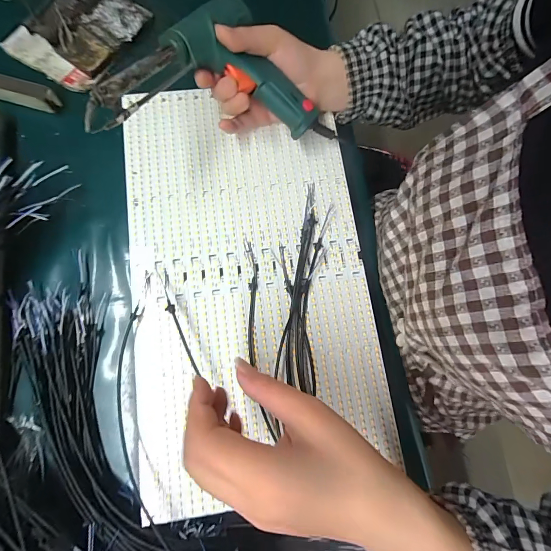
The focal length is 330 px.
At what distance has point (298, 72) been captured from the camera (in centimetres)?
31.5

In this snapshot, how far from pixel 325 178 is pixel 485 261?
0.19 metres

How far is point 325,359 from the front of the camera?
1.060 ft

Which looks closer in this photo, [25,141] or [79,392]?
[79,392]

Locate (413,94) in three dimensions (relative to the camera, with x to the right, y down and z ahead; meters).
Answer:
(0.154, -0.203, 0.361)

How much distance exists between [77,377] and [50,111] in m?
0.31

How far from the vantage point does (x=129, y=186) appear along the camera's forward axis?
0.34 meters

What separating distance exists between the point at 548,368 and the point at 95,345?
0.37 meters

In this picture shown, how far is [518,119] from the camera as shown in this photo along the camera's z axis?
0.652ft

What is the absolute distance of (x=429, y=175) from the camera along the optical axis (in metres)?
0.25

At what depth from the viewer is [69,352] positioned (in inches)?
13.00

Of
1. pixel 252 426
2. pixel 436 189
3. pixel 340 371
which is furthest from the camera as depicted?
pixel 340 371

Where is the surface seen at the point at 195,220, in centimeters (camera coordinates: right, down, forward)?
(-8.3, -5.7, 33.7)

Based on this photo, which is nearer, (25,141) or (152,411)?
(152,411)

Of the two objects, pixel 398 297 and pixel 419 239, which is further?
pixel 398 297

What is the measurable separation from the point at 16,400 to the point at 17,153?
269mm

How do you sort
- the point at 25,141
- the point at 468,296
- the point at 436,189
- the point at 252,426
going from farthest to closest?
the point at 25,141 → the point at 252,426 → the point at 436,189 → the point at 468,296

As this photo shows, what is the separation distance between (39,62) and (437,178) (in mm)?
473

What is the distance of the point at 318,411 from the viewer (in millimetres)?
209

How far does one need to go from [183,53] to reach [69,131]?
20.6 centimetres

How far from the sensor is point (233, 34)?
271 mm

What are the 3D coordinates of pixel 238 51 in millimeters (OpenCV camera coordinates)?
(-33, -200, 283)

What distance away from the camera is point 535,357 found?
18.7cm
